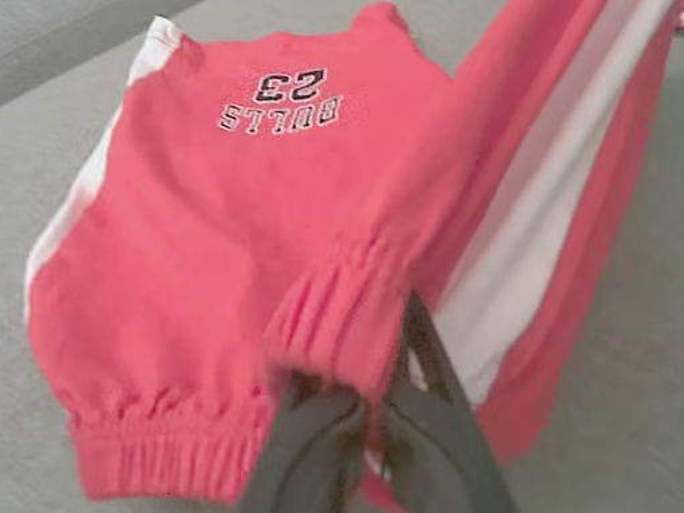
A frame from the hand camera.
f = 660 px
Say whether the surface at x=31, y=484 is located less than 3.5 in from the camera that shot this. nope
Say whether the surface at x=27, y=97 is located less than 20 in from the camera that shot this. yep
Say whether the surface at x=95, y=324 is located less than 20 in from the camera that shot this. yep
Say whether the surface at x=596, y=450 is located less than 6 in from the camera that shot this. nope
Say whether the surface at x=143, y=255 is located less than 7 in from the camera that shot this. nope
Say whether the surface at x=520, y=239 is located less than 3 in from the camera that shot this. nope
